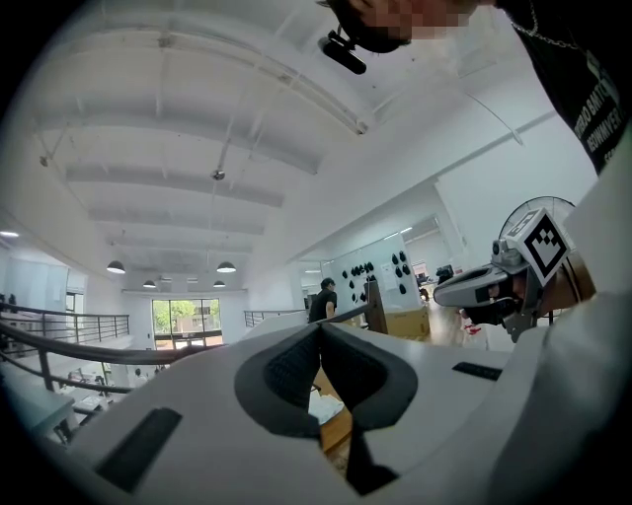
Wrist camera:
Give me the depth of the surface at (383,192). A rough figure will do. -> 1.7 meters
which is nearer, the surface at (354,129) or the surface at (347,257) -> the surface at (354,129)
Roughly how much farther back than the surface at (328,146) is the surface at (232,322)? A rough figure will do. -> 3.2 meters
What's the range from the camera to the surface at (369,205)? A rough figure will do. -> 1.9 meters
In this picture, how far from the camera is the surface at (301,186)? A rough figure will do. -> 3.1 meters
Please determine how far apart the surface at (369,205) and the surface at (347,257) are. A rough figure will do. -> 2.7 meters
